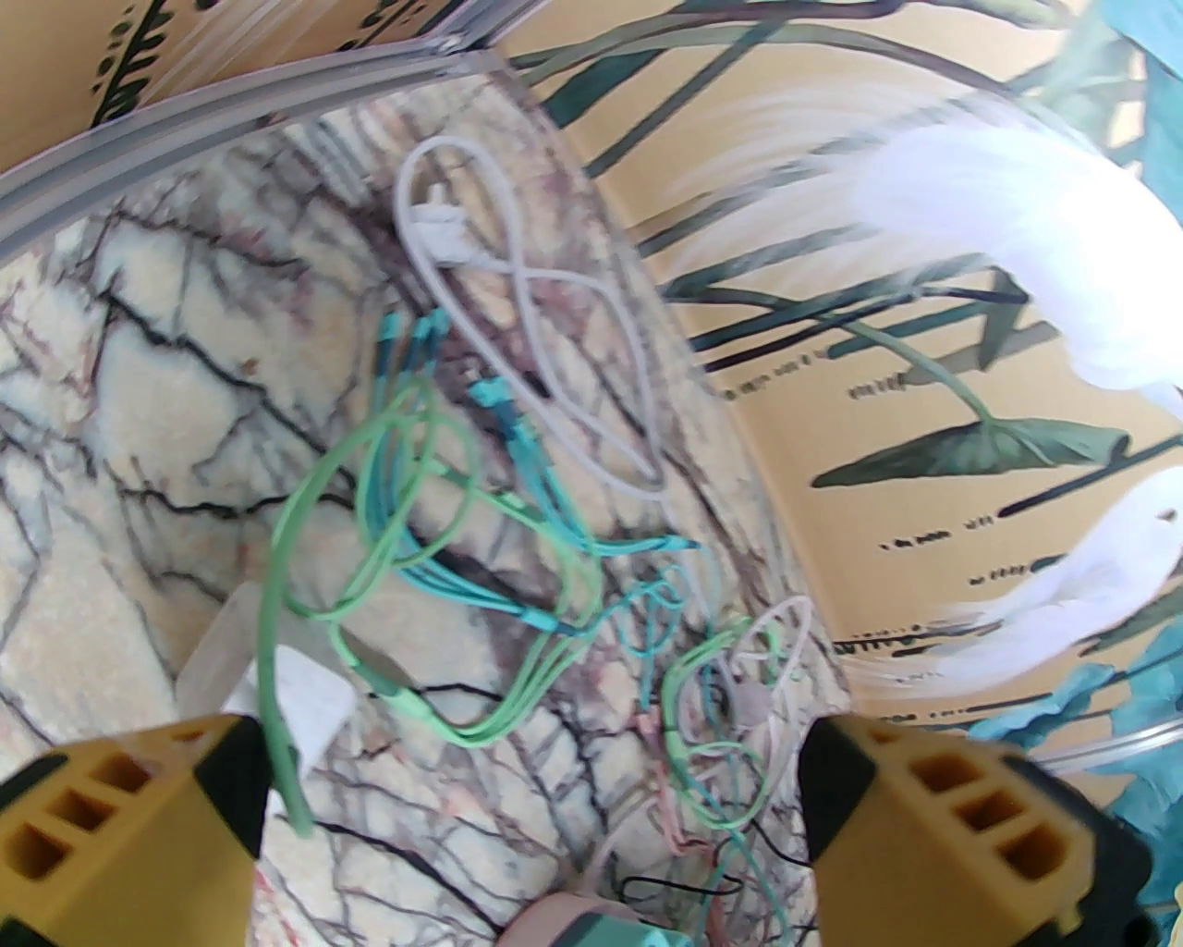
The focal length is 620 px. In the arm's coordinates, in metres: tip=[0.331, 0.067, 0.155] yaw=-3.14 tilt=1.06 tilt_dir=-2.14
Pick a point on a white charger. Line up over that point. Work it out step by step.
White charger: at (298, 704)
Spot straight below the gripper: (294, 705)
Gap right in the image ≈ 0.002 m
Gap up in the image ≈ 0.000 m
Image right, in the arm's axes = (cos(yaw), sin(yaw)) = (cos(-3.14), sin(-3.14)) = (-1.000, -0.002)
Image up, in the arm's axes = (-sin(yaw), cos(yaw)) = (0.002, -1.000)
Move = gap right * image right + gap up * image up = 0.002 * (-1.000, -0.002) + 0.000 * (0.002, -1.000) = (-0.002, 0.000) m
Target = tip + move = (0.331, 0.067) + (-0.002, 0.000) = (0.329, 0.067) m
Distance to move = sqrt((-0.002)^2 + 0.000^2) = 0.002 m
Lined up to begin with (within 0.02 m)? 0.002 < 0.02, so yes
